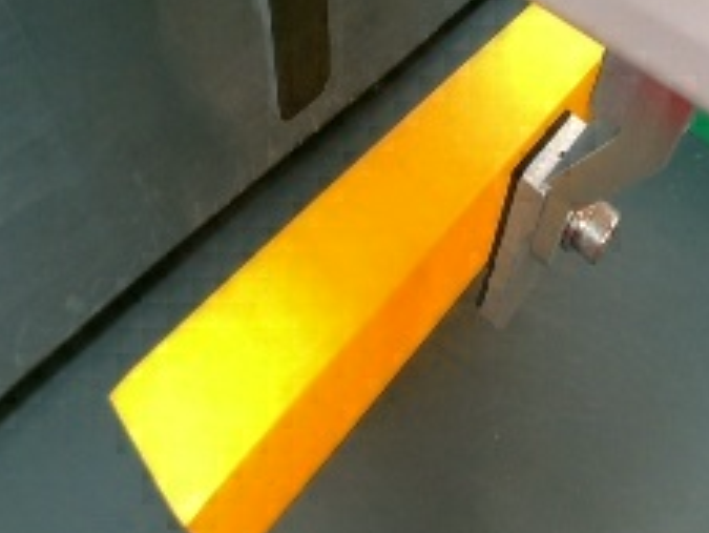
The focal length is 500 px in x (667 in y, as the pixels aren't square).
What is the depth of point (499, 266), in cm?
12.6
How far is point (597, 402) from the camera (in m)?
0.159
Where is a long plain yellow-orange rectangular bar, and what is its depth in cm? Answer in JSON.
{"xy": [244, 402], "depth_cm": 12.4}
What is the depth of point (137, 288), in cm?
19.1
